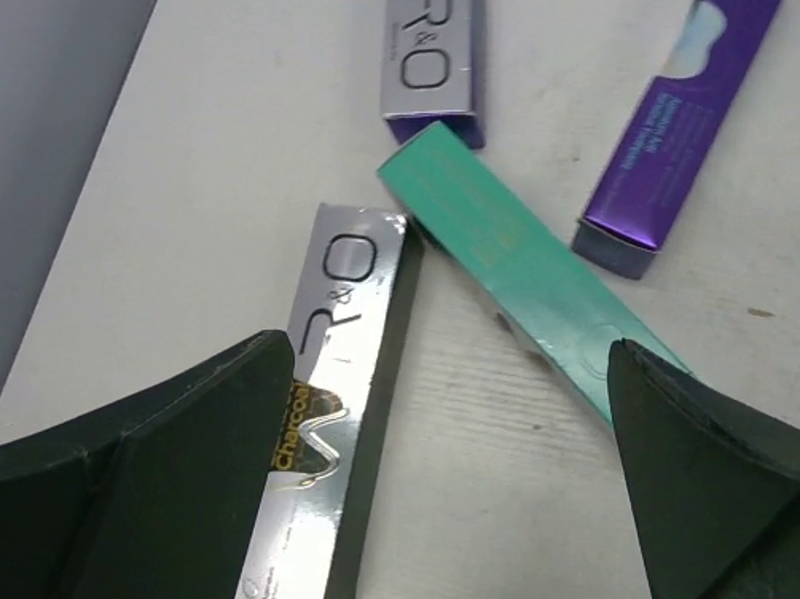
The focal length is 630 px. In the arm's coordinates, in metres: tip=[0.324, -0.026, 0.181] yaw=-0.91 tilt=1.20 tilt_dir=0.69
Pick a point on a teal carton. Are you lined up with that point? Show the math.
Teal carton: at (552, 300)
Spot straight below the gripper: (493, 418)
Gap right in the image ≈ 0.029 m
Gap up in the image ≈ 0.045 m
Image right, in the arm's axes = (cos(yaw), sin(yaw)) = (cos(-0.91), sin(-0.91)) = (0.614, -0.790)
Image up, in the arm's axes = (-sin(yaw), cos(yaw)) = (0.790, 0.614)
Move = gap right × image right + gap up × image up = 0.029 × (0.614, -0.790) + 0.045 × (0.790, 0.614) = (0.053, 0.005) m
New position = tip + move = (0.324, -0.026) + (0.053, 0.005) = (0.377, -0.021) m
Distance to move = √(0.053² + 0.005²) = 0.053 m
Lined up (within 0.02 m)? 0.053 ≥ 0.02, so no
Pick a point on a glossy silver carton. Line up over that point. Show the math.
Glossy silver carton: at (360, 273)
Spot straight below the gripper: (493, 418)
Gap right in the image ≈ -0.058 m
Gap up in the image ≈ 0.062 m
Image right, in the arm's axes = (cos(yaw), sin(yaw)) = (cos(-0.91), sin(-0.91)) = (0.614, -0.790)
Image up, in the arm's axes = (-sin(yaw), cos(yaw)) = (0.790, 0.614)
Move = gap right × image right + gap up × image up = -0.058 × (0.614, -0.790) + 0.062 × (0.790, 0.614) = (0.013, 0.084) m
New position = tip + move = (0.324, -0.026) + (0.013, 0.084) = (0.337, 0.058) m
Distance to move = √(0.013² + 0.084²) = 0.085 m
Lined up before moving (within 0.02 m)? 0.085 ≥ 0.02, so no
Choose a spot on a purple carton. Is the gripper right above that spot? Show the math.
Purple carton: at (643, 188)
Spot straight below the gripper: (493, 418)
Gap right in the image ≈ 0.071 m
Gap up in the image ≈ 0.096 m
Image right, in the arm's axes = (cos(yaw), sin(yaw)) = (cos(-0.91), sin(-0.91)) = (0.614, -0.790)
Image up, in the arm's axes = (-sin(yaw), cos(yaw)) = (0.790, 0.614)
Move = gap right × image right + gap up × image up = 0.071 × (0.614, -0.790) + 0.096 × (0.790, 0.614) = (0.119, 0.003) m
New position = tip + move = (0.324, -0.026) + (0.119, 0.003) = (0.443, -0.023) m
Distance to move = √(0.119² + 0.003²) = 0.119 m
Lined up (within 0.02 m)? 0.119 ≥ 0.02, so no
